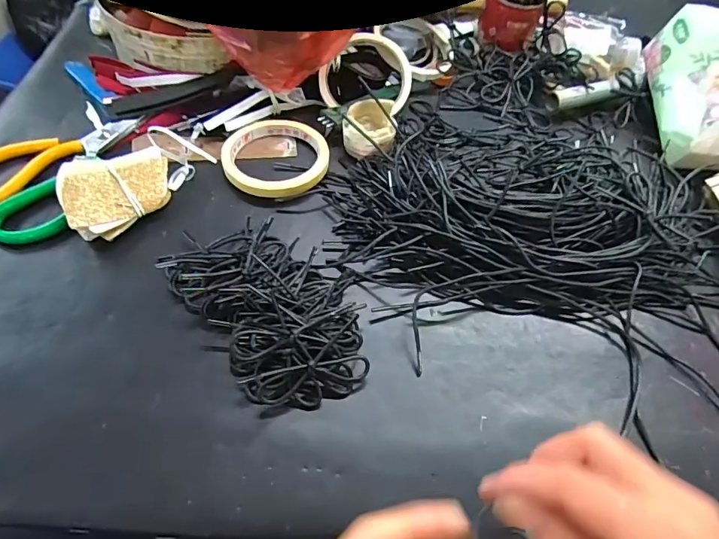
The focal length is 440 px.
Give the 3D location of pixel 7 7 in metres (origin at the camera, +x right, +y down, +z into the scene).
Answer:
(-1.057, -0.787, 1.320)

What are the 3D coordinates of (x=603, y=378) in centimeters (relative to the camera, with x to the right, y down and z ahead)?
(17.4, 7.8, 31.4)

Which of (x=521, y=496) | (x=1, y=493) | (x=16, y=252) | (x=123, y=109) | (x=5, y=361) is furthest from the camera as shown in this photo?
(x=123, y=109)

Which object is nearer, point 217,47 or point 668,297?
point 668,297

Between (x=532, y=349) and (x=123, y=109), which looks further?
(x=123, y=109)

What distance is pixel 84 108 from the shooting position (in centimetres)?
42.3

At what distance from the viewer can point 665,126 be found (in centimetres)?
44.1

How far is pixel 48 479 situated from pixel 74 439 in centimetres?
2.3

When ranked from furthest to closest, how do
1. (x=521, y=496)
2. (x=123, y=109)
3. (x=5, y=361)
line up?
(x=123, y=109)
(x=5, y=361)
(x=521, y=496)

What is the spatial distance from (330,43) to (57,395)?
365 millimetres

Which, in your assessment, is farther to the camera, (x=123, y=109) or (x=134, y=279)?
(x=123, y=109)

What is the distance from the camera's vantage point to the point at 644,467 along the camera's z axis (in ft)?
0.596

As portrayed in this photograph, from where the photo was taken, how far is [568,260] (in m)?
0.337

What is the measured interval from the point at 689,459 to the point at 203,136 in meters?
0.446

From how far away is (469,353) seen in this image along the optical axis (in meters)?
0.318

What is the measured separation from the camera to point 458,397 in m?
0.297

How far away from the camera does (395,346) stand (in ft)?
1.037

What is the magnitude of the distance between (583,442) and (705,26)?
451 mm

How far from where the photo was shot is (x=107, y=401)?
27.9cm

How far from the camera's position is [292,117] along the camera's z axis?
440 millimetres

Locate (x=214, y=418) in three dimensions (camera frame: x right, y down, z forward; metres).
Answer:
(-0.092, 0.094, 0.279)

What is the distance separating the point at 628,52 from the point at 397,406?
1.524 ft
